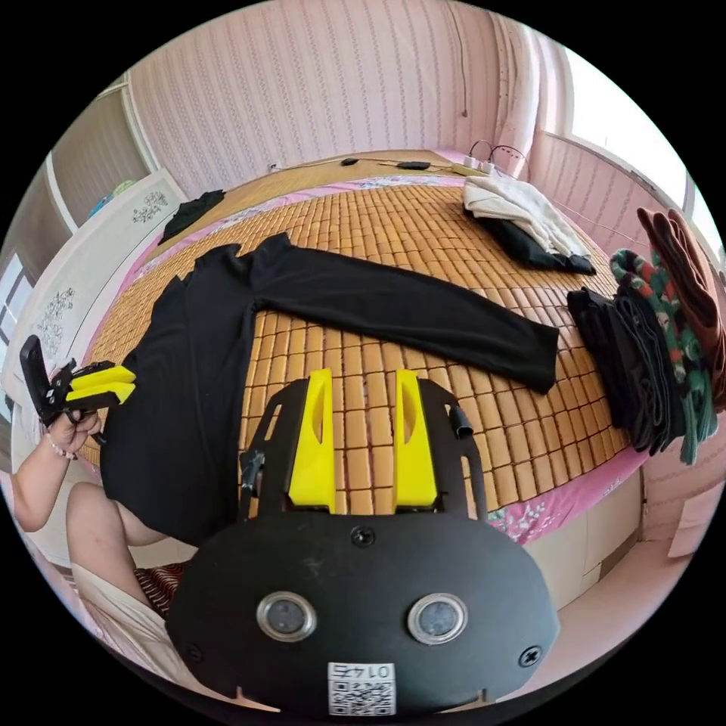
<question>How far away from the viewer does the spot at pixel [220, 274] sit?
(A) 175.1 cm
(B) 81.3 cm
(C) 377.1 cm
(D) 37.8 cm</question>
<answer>(D)</answer>
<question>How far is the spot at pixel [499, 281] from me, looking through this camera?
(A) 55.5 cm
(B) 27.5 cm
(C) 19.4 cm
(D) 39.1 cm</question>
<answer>(B)</answer>
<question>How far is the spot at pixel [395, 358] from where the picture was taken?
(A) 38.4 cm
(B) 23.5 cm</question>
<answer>(B)</answer>
